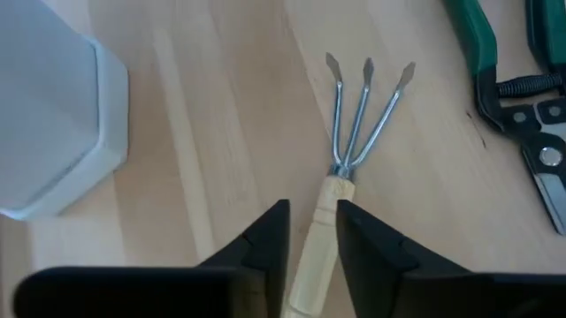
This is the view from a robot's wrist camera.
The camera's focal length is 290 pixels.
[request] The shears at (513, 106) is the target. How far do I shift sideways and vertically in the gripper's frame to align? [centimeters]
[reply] Go 10 centimeters right and 3 centimeters up.
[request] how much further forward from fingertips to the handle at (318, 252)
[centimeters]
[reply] About 2 centimeters.
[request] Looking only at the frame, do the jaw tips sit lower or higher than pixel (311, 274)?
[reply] In the frame, the jaw tips appear higher than pixel (311, 274).
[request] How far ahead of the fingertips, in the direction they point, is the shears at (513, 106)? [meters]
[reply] Roughly 0.04 meters ahead of the tips.
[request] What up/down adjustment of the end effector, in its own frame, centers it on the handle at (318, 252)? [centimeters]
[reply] It's 4 centimeters down.
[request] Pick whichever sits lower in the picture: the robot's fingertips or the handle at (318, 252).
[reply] In the picture, the handle at (318, 252) appears lower than the robot's fingertips.
